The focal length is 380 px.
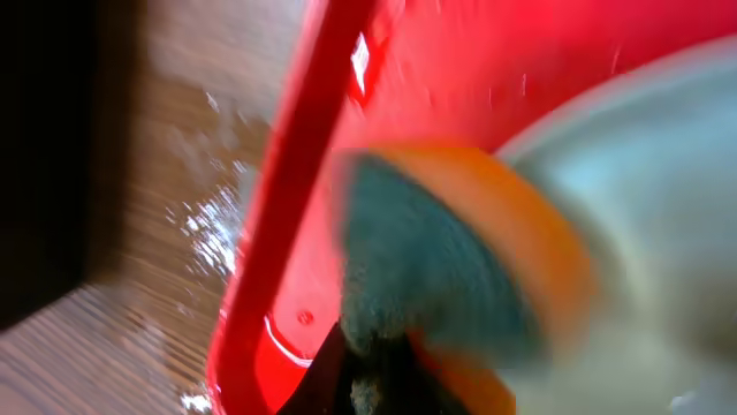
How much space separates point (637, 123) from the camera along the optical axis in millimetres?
98

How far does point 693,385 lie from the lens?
10.8 centimetres

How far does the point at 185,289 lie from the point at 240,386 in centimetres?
4.9

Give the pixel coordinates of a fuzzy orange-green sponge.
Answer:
(448, 254)

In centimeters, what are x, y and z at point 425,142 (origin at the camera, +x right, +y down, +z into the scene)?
(1.8, -2.1, 12.0)

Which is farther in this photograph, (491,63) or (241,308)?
(241,308)

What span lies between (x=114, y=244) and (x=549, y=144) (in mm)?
191

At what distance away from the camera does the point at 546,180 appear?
0.11 meters

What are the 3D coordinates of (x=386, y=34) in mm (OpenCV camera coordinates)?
(5, -54, 116)

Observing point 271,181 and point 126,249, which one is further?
point 126,249

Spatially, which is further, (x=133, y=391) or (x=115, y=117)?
(x=133, y=391)

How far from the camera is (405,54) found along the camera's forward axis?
0.12 metres

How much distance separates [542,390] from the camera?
0.12 meters

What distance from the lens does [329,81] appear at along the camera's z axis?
12.1 cm

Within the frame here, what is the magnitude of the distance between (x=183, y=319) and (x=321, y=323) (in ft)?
0.24

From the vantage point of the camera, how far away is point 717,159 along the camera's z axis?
9.5cm

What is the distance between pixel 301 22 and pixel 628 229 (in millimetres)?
120

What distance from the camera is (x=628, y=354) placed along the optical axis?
0.11 metres
